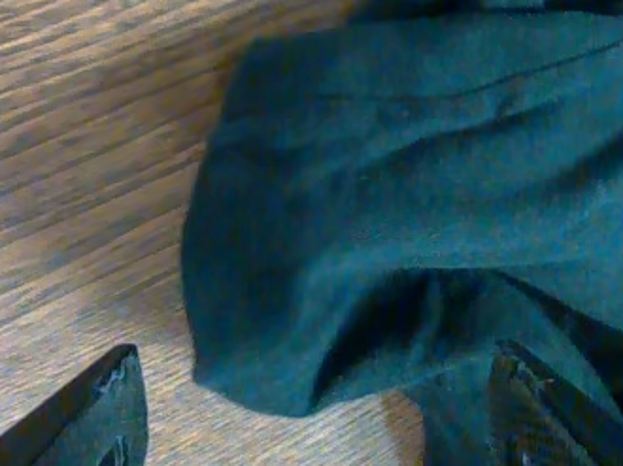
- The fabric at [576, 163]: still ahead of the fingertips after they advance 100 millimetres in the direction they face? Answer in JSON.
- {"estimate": false}
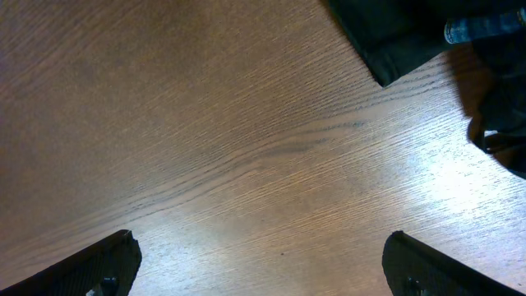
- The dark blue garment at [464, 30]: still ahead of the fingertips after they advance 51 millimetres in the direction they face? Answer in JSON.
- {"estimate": true}
